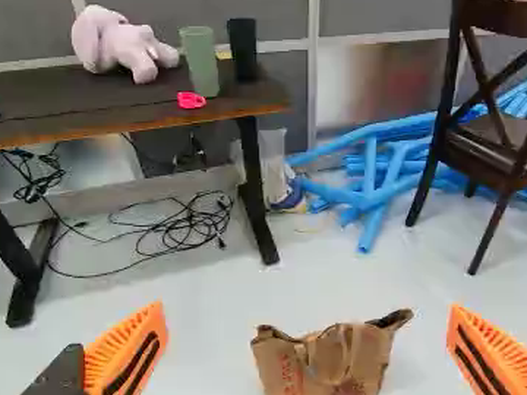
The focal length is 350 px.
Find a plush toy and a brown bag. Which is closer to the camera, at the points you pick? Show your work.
Plush toy: pixel (123, 47), depth ≈ 107.6 cm
Brown bag: pixel (327, 378), depth ≈ 87.5 cm
Depths: 87.5 < 107.6
Answer: brown bag
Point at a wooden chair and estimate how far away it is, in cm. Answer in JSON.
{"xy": [501, 144], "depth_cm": 110.3}
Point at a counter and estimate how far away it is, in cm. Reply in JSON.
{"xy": [133, 119], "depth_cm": 90.8}
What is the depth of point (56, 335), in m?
1.136
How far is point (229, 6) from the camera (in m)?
1.336
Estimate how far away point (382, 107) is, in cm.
183.7
